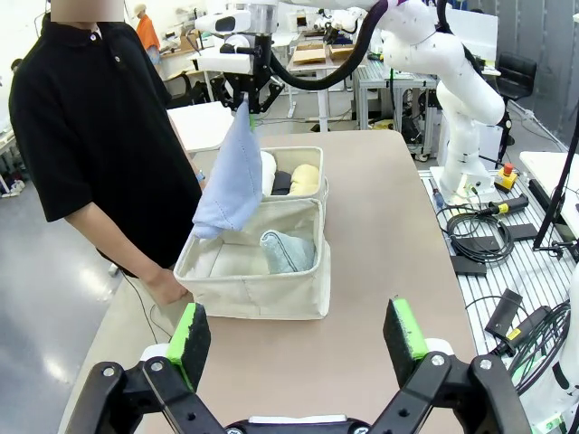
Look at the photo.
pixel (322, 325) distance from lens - 24 in.
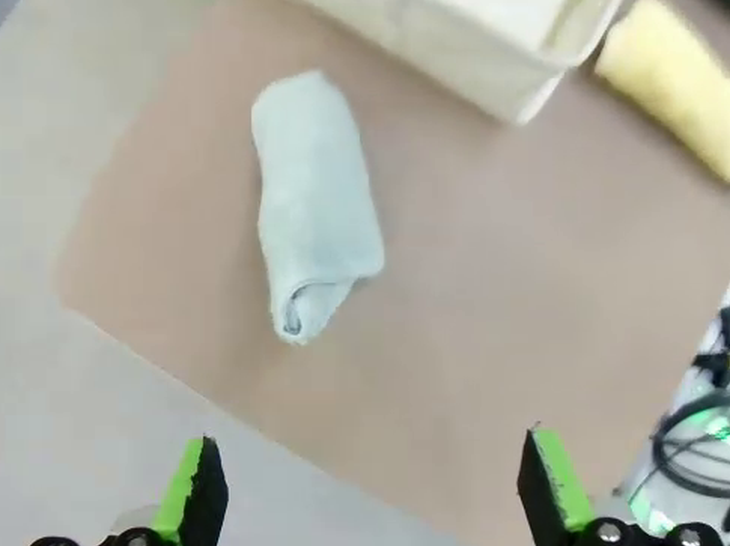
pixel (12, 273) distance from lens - 52 in.
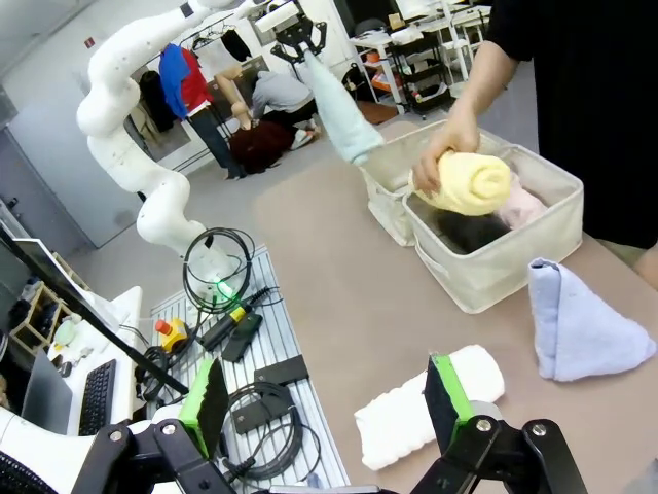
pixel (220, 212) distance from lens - 130 in.
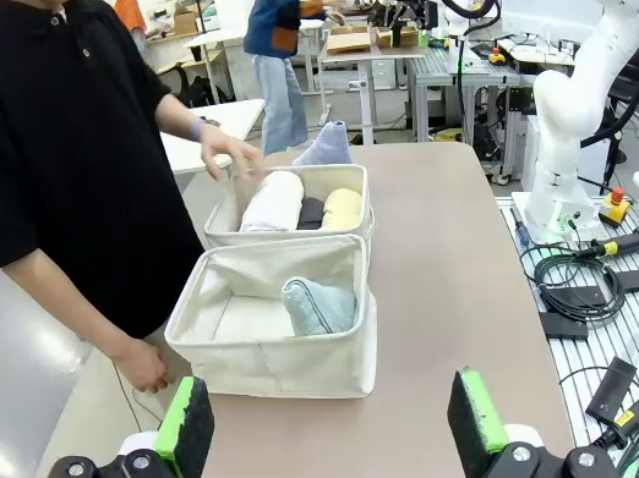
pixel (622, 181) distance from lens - 97 in.
